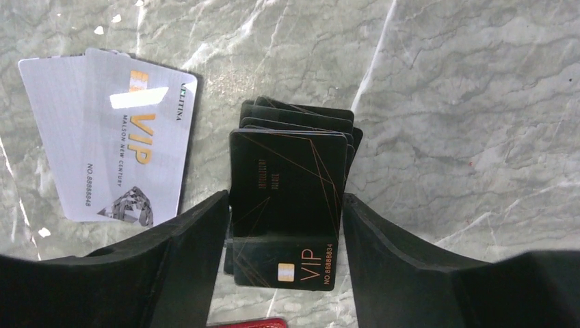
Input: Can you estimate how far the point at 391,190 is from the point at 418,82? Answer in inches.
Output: About 2.1 in.
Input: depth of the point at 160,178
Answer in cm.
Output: I'd say 15.2 cm.
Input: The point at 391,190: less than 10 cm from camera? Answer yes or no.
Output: No.
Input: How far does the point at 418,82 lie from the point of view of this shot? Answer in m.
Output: Maybe 0.134 m.
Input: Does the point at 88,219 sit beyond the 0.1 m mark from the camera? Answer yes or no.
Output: Yes.
